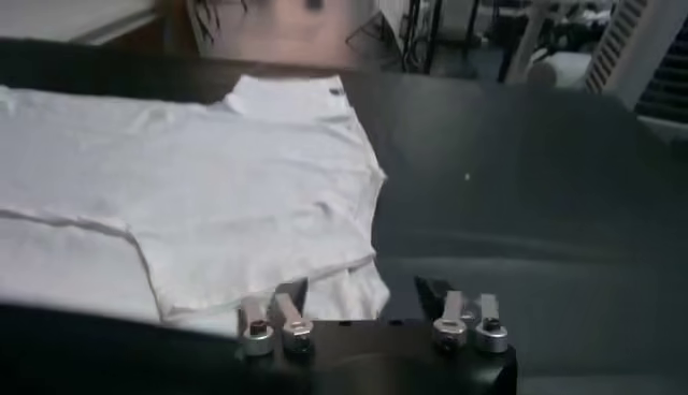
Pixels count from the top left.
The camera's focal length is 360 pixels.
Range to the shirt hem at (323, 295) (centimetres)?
roughly 29.7 cm

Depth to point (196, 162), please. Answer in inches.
roughly 17.1 in

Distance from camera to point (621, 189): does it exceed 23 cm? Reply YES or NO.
YES

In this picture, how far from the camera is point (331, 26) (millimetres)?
roughly 3728 mm

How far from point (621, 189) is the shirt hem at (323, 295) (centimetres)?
roughly 39.4 cm

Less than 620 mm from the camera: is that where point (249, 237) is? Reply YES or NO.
YES

